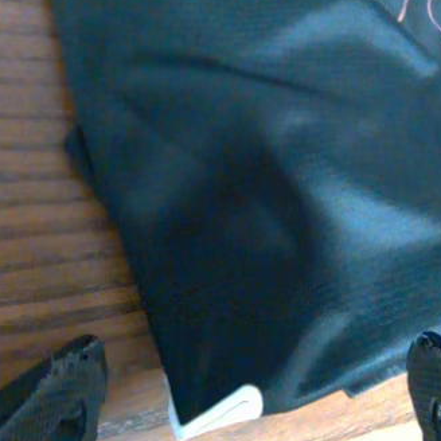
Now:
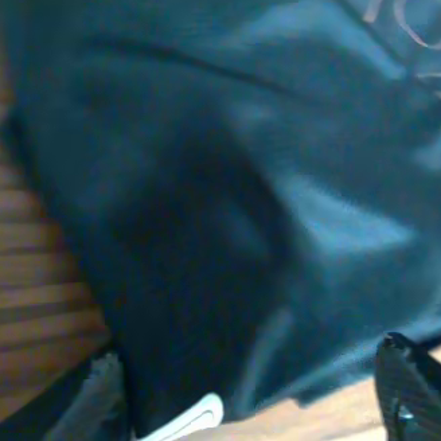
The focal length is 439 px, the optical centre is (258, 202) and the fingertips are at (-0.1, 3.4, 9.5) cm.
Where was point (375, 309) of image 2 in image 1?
[414, 305]
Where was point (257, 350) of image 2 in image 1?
[297, 345]
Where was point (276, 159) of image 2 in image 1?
[310, 161]
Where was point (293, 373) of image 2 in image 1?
[344, 364]
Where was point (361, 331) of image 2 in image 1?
[402, 326]
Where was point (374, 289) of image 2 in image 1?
[411, 286]
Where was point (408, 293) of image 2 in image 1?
out of view
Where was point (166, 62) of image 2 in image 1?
[208, 71]
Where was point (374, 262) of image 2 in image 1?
[410, 259]
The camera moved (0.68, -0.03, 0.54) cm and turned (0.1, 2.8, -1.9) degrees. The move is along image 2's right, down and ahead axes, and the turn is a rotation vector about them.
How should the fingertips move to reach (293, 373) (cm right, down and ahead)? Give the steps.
In image 1: (344, 364)
Lens distortion: small
Corrected for the turn = (344, 364) rotated by (-0.1, -2.8, 1.9) degrees = (317, 366)
Shift in x = 317 - 293 = 24 px
Pixels from centre = 317 - 258 = 59 px
Depth = (focal length * move right - pixels from centre * move ahead) / shift = (439 * 0.68 - 59 * 0.54) / 24 = (298.52 - 31.86) / 24 = 266.66 / 24 = 11.1 cm
Right of the camera = (x - centre x) * depth / focal length = (293 - 258) * 11.1 / 439 = 0.9 cm
Down from the camera = (y - centre y) * depth / focal length = (373 - 202) * 11.1 / 439 = 4.3 cm
Offset = (right, down, depth) - fingertips = (0.9, 4.3, 11.1) - (-0.1, 3.4, 9.5) = (1.0, 0.9, 1.6) cm
Between the fingers? maybe
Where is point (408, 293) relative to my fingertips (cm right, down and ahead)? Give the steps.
In image 1: out of view, so can't triangulate
Depth: about 14.3 cm
Right of the camera = (x - centre x) * depth / focal length = (408 - 258) * 14.3 / 439 = 4.9 cm
Down from the camera = (y - centre y) * depth / focal length = (293 - 202) * 14.3 / 439 = 3.0 cm
Offset = (right, down, depth) - fingertips = (4.9, 3.0, 14.3) - (-0.1, 3.4, 9.5) = (5.0, -0.4, 4.8) cm
Between the fingers? no
